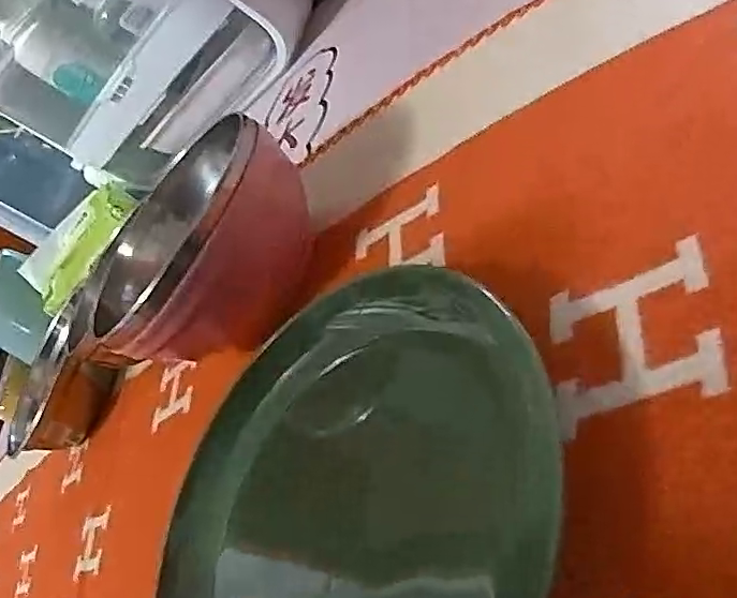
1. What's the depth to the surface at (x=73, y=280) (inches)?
Roughly 22.5in.
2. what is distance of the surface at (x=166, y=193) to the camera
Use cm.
Approximately 33.1cm.
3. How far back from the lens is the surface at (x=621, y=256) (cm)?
16.5cm, roughly.
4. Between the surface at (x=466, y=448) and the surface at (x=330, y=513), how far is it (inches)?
Roughly 2.2in in a straight line.
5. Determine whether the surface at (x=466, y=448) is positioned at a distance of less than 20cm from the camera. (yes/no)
yes
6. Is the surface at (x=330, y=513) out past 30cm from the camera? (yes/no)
no
